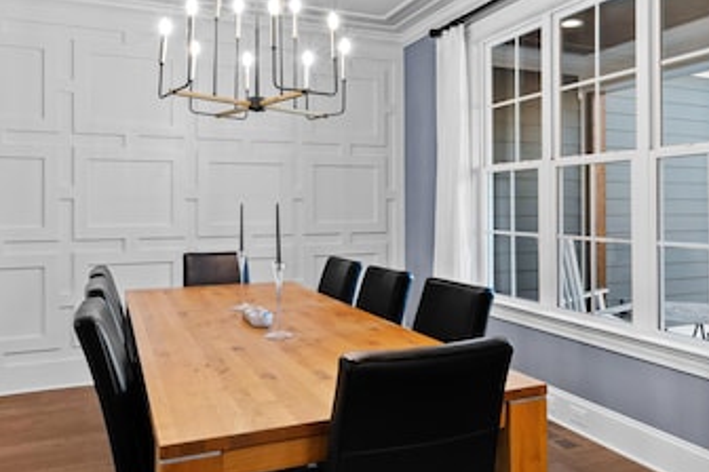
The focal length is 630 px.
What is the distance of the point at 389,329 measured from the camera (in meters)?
2.51

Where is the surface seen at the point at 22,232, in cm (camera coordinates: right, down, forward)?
(-220, -3, 422)

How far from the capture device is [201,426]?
146 cm

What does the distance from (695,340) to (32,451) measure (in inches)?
129

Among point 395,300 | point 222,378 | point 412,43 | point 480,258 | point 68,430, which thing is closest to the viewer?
point 222,378

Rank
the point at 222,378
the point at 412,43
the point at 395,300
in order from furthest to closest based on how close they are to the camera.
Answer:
1. the point at 412,43
2. the point at 395,300
3. the point at 222,378

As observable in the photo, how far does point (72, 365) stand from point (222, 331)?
94.7 inches

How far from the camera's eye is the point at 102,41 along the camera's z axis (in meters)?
4.31

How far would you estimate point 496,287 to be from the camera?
433 cm

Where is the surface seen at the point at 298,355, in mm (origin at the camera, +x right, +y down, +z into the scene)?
(-183, 388, 2114)

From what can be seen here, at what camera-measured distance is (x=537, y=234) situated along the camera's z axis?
3861 mm

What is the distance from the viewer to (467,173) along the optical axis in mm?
4316

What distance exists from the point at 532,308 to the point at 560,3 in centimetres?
182

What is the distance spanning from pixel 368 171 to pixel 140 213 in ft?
5.97

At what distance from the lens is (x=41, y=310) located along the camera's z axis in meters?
4.31

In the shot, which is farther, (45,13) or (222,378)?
(45,13)

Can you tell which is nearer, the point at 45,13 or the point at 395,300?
the point at 395,300

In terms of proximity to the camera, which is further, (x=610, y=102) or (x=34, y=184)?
(x=34, y=184)

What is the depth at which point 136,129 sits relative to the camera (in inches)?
174

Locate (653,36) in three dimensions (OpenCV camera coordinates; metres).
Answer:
(1.46, -0.98, 2.96)

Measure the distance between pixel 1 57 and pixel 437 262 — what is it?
3.24 m

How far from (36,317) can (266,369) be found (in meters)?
3.01

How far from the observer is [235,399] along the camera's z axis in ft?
5.45
